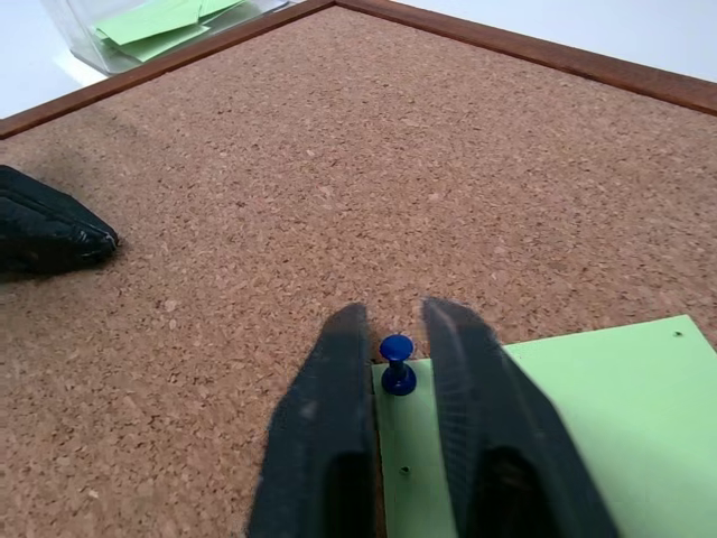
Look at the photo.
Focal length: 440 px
(1) What depth would a depth sensor at the camera report for the spot at pixel column 592, row 263?
[A] 16.0 cm [B] 5.7 cm [C] 11.4 cm [D] 8.0 cm
Solution: [C]
(2) If I'm looking through this camera, how far away is the spot at pixel column 524, row 191?
[A] 5.3 cm [B] 8.4 cm [C] 21.7 cm [D] 13.5 cm
Solution: [D]
(3) At what distance from the camera does the spot at pixel column 268, row 247 appear?
[A] 3.5 cm [B] 13.2 cm [C] 25.5 cm [D] 6.8 cm
Solution: [B]
(4) please estimate depth for the green note @ column 583, row 426
[A] 15.7 cm [B] 8.7 cm
Solution: [B]
(5) Give me the direct distance from the blue pushpin @ column 394, row 363 to the green note @ column 583, row 426.
[A] 3.9 cm [B] 16.6 cm [C] 1.9 cm [D] 8.0 cm
Solution: [A]
(6) How far would I have to move to get from the spot at pixel column 268, row 247 to the spot at pixel column 272, row 318 in a straight line?
[A] 0.7 cm [B] 0.3 cm [C] 2.7 cm [D] 1.4 cm
Solution: [C]
(7) Which would the camera see as farther away: the blue pushpin @ column 394, row 363 or the spot at pixel column 272, row 318?
[A] the spot at pixel column 272, row 318 [B] the blue pushpin @ column 394, row 363
Solution: [A]
(8) What distance is the spot at pixel column 320, row 100 from the camera at?
[A] 39.2 cm [B] 9.2 cm [C] 4.5 cm [D] 19.0 cm
Solution: [D]
